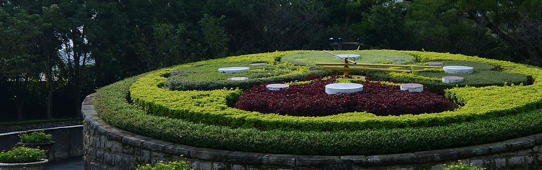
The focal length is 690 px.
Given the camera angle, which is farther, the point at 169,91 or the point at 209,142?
the point at 169,91

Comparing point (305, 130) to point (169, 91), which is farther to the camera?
point (169, 91)

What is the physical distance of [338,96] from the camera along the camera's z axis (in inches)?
458

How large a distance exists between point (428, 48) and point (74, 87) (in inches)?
559

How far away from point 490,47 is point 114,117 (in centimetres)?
2153

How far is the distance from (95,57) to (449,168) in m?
21.0

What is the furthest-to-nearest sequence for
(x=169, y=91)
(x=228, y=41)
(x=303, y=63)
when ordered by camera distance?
(x=228, y=41)
(x=303, y=63)
(x=169, y=91)

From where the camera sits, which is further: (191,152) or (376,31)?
(376,31)

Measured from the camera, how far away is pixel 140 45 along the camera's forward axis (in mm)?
26837

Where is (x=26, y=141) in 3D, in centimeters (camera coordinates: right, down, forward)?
(-493, 115, 1484)

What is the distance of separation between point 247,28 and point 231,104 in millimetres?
17544

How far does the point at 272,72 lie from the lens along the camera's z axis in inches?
615

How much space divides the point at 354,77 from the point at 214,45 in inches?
522

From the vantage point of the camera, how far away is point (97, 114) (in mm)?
12922

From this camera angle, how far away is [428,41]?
28.1 m

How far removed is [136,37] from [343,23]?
9.30 metres

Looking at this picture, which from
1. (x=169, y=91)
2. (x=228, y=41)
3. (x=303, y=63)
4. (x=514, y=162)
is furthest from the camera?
(x=228, y=41)

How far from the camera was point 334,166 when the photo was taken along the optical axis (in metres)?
8.81

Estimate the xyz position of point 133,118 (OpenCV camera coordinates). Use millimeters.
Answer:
(-2160, 534, 11381)

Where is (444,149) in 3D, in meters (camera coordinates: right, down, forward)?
(2.35, 0.87, 9.07)

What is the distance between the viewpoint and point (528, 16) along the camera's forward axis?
2635 cm

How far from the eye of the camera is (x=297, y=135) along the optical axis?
9.26 metres

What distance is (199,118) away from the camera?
35.1 ft
